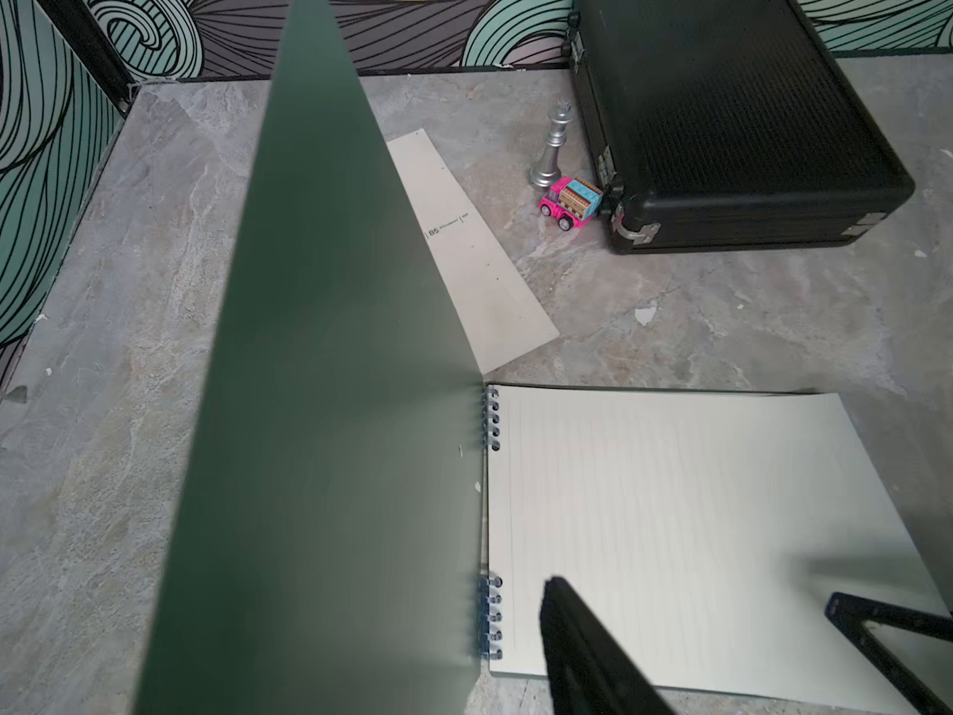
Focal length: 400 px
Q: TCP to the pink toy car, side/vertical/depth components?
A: Right: 13.5 centimeters / up: 5.0 centimeters / forward: 31.5 centimeters.
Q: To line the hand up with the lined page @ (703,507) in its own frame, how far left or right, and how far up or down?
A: Right: 19.9 centimeters / down: 12.2 centimeters.
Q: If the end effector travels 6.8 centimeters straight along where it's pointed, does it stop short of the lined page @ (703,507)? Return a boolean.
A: True
